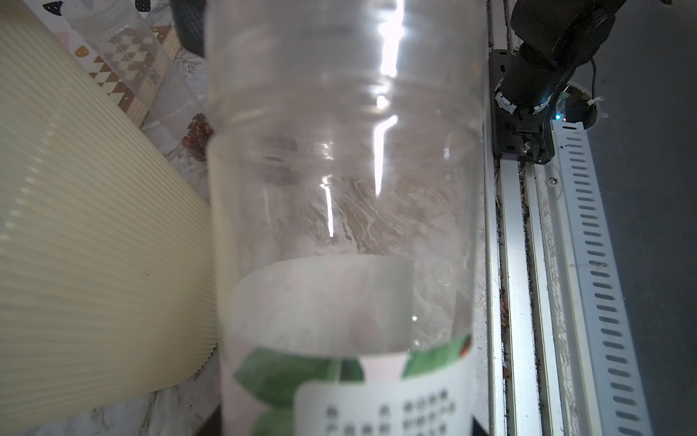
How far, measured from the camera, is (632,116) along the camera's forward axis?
347mm

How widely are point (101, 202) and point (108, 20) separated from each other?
20.3 centimetres

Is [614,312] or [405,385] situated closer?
[405,385]

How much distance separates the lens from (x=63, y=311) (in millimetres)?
102

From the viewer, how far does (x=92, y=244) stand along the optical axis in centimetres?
11.9

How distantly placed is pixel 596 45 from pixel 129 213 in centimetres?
43.9

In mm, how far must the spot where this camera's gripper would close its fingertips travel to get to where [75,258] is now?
127

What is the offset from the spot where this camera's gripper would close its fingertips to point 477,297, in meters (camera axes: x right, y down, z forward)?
(0.147, 0.023, 0.174)

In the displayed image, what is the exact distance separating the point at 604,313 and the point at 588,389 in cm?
7.6

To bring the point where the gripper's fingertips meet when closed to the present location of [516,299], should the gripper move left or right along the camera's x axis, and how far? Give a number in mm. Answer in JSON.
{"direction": "right", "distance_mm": 188}

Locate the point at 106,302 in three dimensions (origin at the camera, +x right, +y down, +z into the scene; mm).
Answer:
(-119, 35, 122)

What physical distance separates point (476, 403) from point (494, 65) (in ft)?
1.383

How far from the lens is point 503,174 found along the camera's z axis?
327 millimetres

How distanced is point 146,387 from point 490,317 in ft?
0.981

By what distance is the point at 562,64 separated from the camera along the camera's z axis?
26.2 centimetres

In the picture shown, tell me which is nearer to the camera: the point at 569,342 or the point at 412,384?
the point at 412,384

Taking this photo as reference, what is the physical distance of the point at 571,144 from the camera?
335mm

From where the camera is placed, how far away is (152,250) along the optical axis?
15.9 centimetres

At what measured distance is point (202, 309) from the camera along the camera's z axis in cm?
20.8

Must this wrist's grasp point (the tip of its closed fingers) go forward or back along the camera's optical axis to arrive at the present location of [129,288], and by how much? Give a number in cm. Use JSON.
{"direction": "forward", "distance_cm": 4.1}

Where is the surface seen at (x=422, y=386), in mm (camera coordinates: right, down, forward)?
(25, 49, 80)

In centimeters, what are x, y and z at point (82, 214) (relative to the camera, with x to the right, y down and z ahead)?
(-12.5, -0.6, 11.7)

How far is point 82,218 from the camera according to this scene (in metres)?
0.116

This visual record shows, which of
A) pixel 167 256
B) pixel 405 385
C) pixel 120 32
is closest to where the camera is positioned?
pixel 405 385

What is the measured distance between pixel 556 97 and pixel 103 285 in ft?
1.549

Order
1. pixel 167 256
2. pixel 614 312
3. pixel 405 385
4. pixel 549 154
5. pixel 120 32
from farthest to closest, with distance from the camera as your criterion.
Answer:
pixel 549 154 > pixel 614 312 > pixel 120 32 > pixel 167 256 > pixel 405 385

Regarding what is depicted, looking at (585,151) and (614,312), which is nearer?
(614,312)
